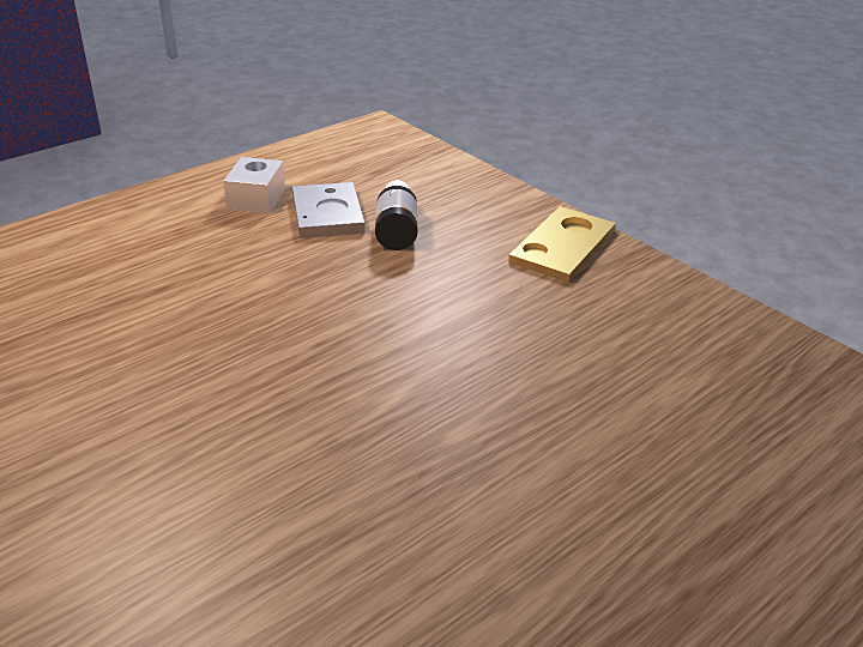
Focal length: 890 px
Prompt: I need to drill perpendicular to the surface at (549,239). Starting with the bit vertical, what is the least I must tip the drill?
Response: About 0 degrees.

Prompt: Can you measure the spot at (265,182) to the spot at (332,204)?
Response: About 0.082 m.

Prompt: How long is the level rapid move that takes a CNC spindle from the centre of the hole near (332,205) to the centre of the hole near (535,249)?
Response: About 0.246 m.

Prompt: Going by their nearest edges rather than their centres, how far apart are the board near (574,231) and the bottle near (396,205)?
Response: About 0.104 m.

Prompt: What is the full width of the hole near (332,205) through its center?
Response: About 0.037 m.

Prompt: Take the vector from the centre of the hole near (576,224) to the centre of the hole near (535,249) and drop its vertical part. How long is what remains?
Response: About 0.078 m.

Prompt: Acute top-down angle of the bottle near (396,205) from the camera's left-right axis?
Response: About 89 degrees.

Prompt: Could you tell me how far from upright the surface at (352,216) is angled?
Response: About 90 degrees.

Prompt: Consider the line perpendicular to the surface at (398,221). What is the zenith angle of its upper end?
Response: About 89 degrees.

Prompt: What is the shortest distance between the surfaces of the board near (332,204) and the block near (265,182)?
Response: About 0.015 m.

